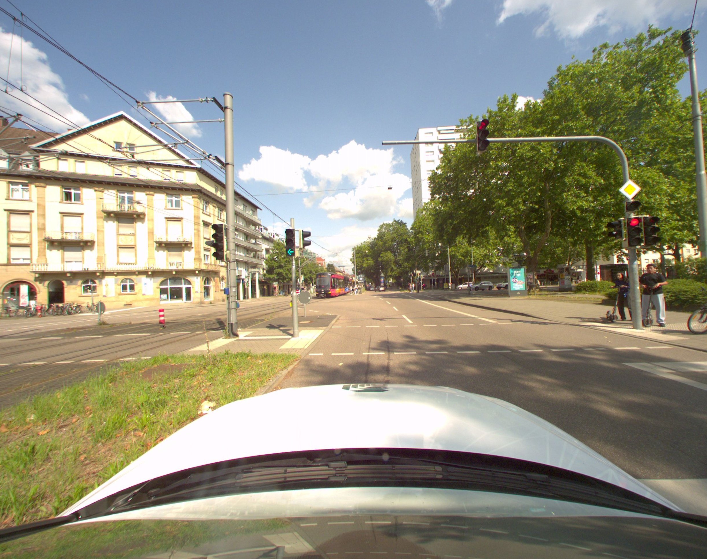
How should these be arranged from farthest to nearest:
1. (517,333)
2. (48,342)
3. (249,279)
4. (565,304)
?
(249,279) > (565,304) > (48,342) > (517,333)

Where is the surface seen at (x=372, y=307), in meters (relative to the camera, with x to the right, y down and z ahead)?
(1.34, 1.94, 19.49)

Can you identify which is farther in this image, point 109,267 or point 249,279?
point 249,279

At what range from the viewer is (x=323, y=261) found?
4901 centimetres

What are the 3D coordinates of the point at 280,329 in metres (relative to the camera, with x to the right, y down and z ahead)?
(-2.58, 1.73, 9.96)

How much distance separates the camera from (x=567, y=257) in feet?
187

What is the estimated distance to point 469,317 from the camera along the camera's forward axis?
1211 cm

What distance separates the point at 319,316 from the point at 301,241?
586 centimetres

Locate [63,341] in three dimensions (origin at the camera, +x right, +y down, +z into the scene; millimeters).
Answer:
(-9855, 2077, 9788)

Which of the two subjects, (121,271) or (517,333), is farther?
(121,271)

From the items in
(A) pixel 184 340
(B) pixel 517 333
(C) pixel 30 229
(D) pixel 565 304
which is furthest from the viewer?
(C) pixel 30 229

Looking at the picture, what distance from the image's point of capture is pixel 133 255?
35.7 metres

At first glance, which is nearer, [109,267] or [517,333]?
[517,333]

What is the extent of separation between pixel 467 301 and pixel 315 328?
14.6 metres

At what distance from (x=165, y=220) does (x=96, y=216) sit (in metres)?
6.95

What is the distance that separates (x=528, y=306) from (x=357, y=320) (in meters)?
9.26

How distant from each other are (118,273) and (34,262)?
756cm

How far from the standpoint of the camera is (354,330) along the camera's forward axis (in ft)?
30.3

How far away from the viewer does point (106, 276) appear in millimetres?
34529

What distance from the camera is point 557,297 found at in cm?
1917

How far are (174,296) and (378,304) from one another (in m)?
34.3

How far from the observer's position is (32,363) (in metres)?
6.55

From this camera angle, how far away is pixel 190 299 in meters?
37.7
